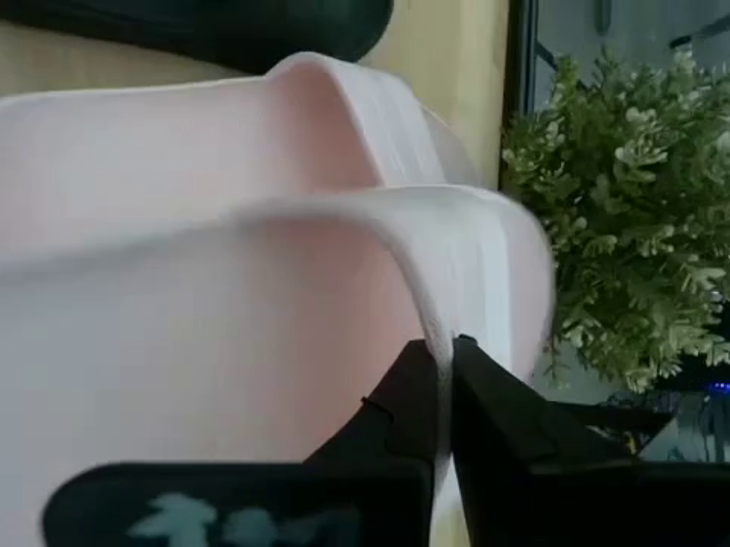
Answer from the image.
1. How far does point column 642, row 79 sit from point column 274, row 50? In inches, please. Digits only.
7.9
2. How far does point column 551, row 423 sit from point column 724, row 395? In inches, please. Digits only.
99.1
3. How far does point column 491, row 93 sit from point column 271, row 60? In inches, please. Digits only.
10.6
